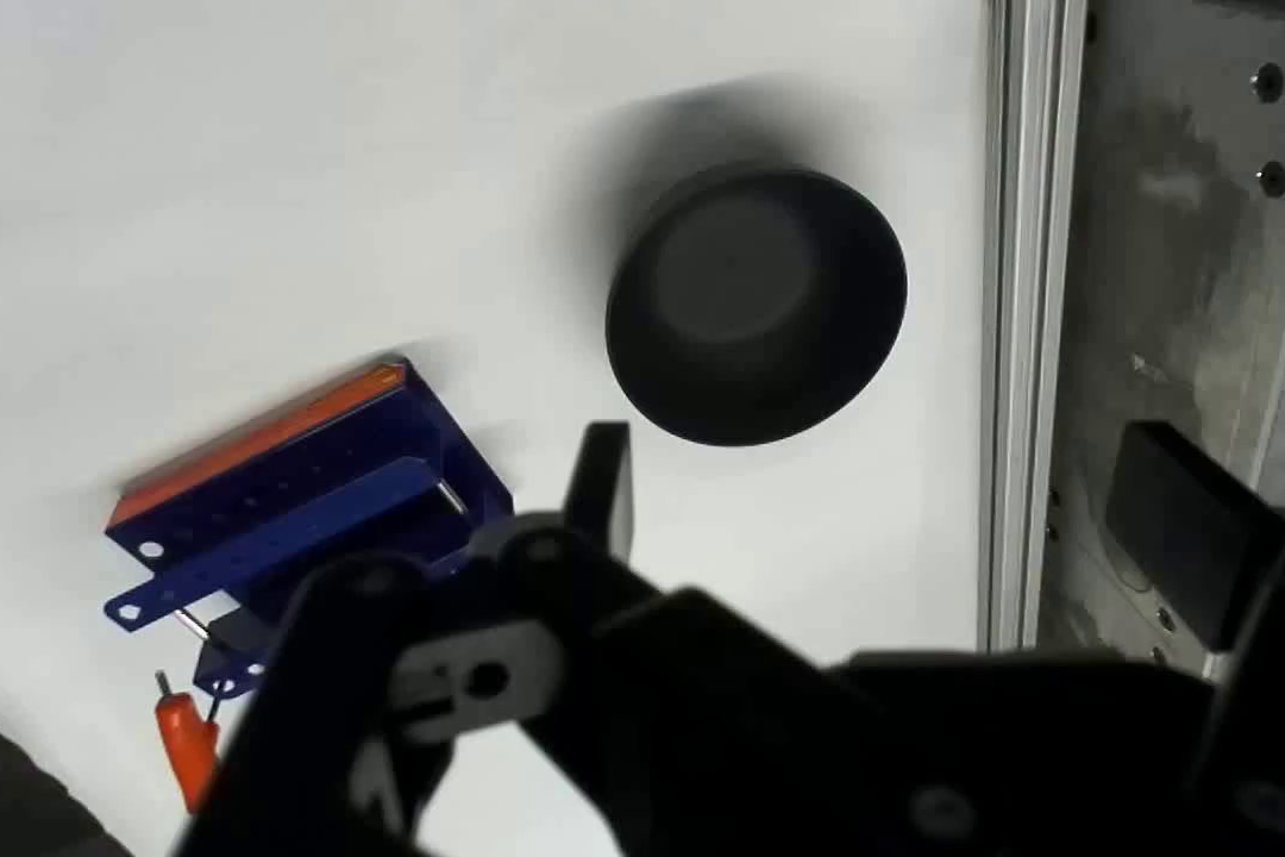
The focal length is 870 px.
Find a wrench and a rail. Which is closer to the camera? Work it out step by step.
Wrench: pixel (187, 750), depth ≈ 43.2 cm
Rail: pixel (1026, 356), depth ≈ 54.5 cm
Comparison: 43.2 < 54.5
Closer: wrench
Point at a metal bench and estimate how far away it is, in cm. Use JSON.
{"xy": [1179, 237], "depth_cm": 43.5}
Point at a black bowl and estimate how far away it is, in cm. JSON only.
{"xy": [756, 307], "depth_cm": 51.0}
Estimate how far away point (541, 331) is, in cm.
49.7
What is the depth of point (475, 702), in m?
0.114
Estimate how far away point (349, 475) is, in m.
0.462
